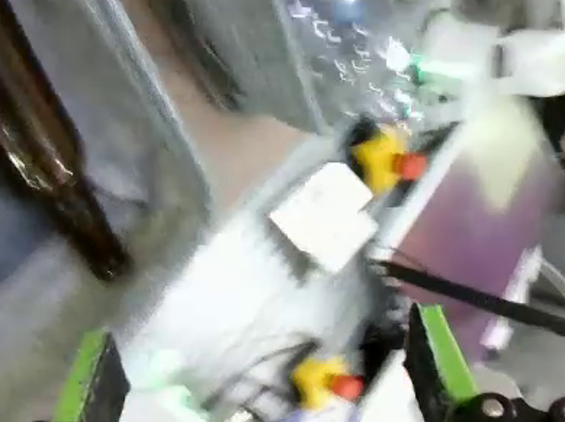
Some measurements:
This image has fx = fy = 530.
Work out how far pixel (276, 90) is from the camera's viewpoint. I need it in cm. 33.6 centimeters
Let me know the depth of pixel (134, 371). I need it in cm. 57.1 centimeters
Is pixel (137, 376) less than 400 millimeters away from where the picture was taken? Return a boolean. false
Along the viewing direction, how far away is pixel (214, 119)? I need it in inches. 16.0 inches
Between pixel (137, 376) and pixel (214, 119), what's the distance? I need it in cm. 33.4 centimeters
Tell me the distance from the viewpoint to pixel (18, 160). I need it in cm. 25.4 centimeters
